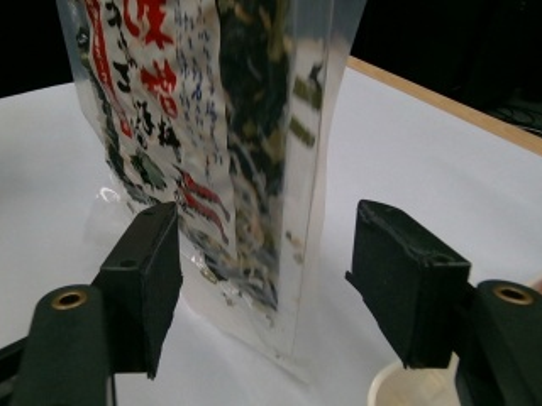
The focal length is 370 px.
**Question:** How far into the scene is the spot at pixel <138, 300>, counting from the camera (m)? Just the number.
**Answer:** 0.067

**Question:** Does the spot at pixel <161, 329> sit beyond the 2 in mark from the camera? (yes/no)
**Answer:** Yes.

